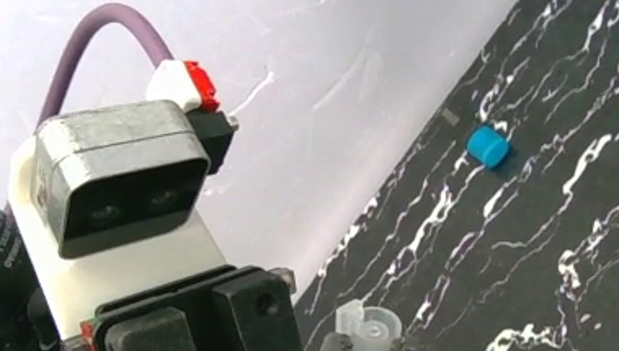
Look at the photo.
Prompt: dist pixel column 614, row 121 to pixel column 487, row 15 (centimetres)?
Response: It comes to 22.6 centimetres.

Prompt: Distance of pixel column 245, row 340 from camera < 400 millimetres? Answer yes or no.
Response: yes

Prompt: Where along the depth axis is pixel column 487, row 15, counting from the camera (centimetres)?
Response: About 68.2 centimetres.

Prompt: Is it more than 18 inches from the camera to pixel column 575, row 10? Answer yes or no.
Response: yes

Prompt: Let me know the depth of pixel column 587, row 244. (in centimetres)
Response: 45.5 centimetres, roughly.

